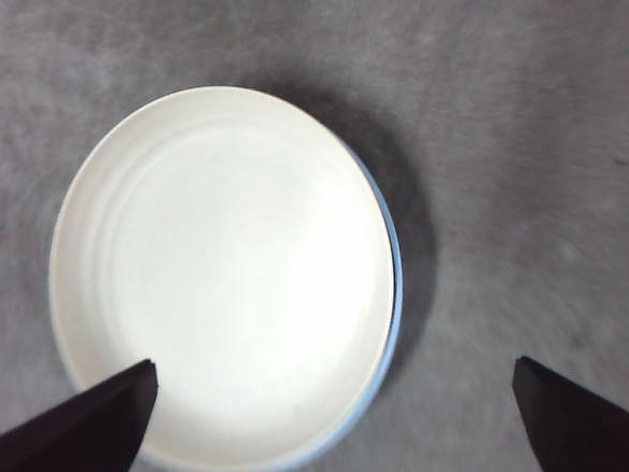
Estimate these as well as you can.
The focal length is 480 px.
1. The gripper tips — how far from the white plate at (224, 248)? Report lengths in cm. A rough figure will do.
17 cm
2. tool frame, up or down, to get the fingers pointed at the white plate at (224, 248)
down
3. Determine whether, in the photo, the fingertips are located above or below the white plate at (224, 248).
below
